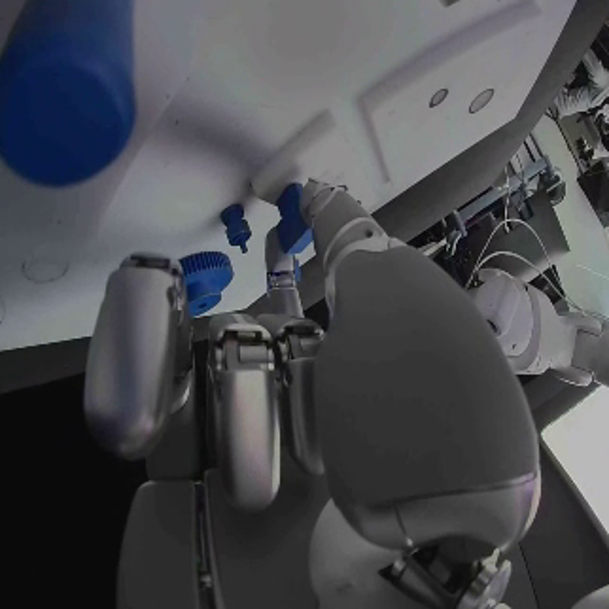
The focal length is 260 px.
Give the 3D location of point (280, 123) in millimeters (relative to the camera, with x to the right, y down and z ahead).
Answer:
(-11, -62, 98)

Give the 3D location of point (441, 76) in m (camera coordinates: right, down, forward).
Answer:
(0.066, -0.091, 0.093)

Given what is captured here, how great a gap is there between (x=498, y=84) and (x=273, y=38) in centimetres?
15.6

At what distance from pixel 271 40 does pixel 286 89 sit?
2.1cm

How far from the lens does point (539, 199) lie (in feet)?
3.33

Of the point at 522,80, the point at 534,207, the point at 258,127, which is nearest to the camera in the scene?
the point at 258,127

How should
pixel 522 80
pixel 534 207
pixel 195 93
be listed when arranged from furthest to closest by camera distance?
pixel 534 207
pixel 522 80
pixel 195 93

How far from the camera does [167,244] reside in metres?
0.13

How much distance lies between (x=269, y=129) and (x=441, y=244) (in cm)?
159.5

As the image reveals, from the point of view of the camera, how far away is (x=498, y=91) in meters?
0.12

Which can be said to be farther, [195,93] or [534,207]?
[534,207]

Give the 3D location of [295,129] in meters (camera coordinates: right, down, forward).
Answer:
(-0.005, -0.064, 0.105)

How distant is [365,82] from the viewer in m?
0.09

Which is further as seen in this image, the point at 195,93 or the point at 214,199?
the point at 214,199

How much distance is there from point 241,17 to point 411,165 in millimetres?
170

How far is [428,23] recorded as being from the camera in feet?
0.23

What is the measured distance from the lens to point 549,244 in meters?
0.98

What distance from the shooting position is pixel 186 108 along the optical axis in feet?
0.23

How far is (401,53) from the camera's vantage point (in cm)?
8.4

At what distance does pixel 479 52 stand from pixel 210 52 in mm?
124

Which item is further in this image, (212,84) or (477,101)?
(477,101)

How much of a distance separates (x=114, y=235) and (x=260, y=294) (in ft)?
0.72

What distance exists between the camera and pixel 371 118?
0.11m
